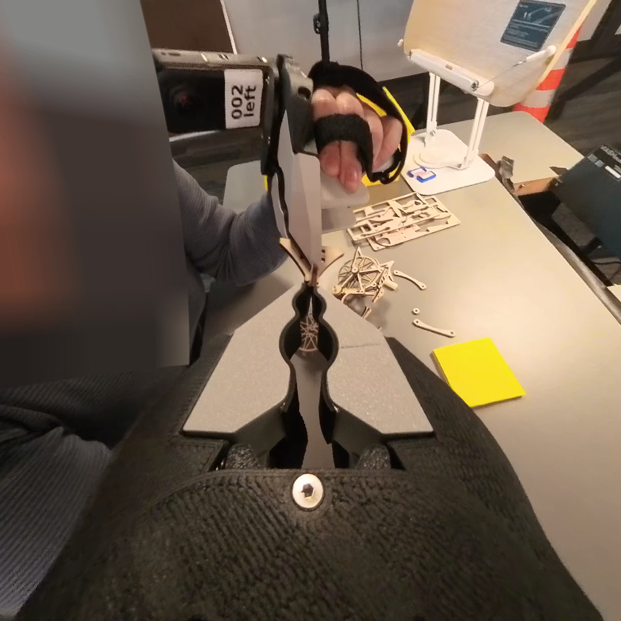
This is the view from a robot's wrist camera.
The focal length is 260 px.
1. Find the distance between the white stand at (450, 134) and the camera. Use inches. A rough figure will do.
24 in
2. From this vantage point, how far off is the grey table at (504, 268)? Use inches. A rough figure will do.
16 in
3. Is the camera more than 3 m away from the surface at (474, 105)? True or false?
False
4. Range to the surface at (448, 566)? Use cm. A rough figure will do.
4 cm
